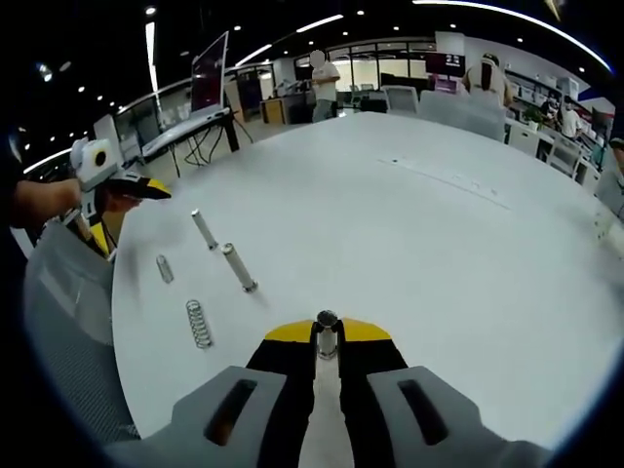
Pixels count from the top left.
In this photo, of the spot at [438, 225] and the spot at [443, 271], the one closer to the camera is the spot at [443, 271].
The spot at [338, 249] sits 22.8 centimeters from the camera.
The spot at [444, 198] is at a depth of 28.4 centimeters.
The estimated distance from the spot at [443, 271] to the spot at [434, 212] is 10.7 centimeters.
